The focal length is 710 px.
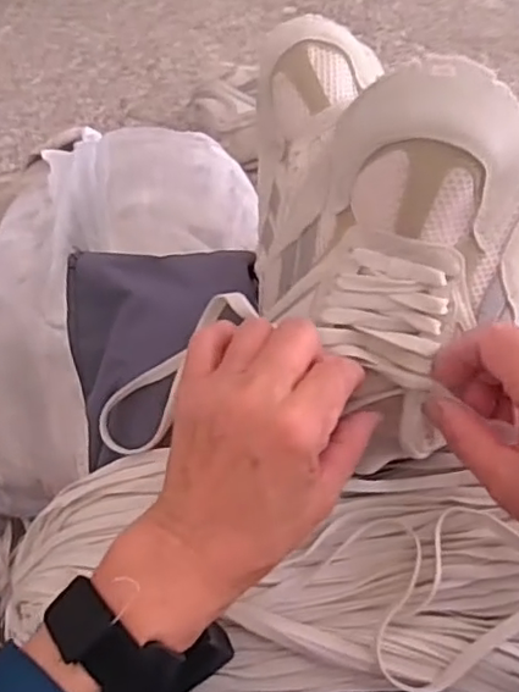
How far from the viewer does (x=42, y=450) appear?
763 millimetres

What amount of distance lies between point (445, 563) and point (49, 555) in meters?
0.23

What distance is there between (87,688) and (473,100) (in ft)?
0.94

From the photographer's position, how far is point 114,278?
436mm

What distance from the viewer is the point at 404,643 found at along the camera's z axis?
359mm

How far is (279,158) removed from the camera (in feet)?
1.46

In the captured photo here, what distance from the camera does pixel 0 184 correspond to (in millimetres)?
1033

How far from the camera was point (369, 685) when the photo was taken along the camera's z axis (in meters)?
0.36

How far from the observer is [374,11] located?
1.22 meters

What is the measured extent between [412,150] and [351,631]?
23.7cm

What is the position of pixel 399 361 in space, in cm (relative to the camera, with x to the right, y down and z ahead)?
(7.0, 1.0, 35.5)

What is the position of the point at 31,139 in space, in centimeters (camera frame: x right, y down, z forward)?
(-34.1, -30.4, 109.0)

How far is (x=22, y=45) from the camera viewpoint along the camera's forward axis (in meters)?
1.16

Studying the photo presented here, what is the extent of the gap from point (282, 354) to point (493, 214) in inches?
4.72

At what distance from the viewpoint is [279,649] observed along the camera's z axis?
0.35m

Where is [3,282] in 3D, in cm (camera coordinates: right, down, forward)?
(-28.2, -6.6, 79.4)

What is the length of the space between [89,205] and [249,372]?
1.641 feet
